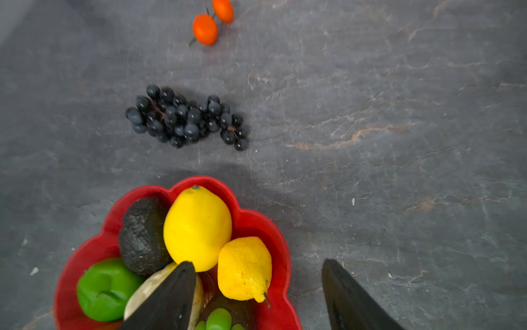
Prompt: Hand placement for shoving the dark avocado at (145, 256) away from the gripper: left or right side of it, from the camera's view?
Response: Right.

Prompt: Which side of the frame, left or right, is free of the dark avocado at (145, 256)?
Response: Right.

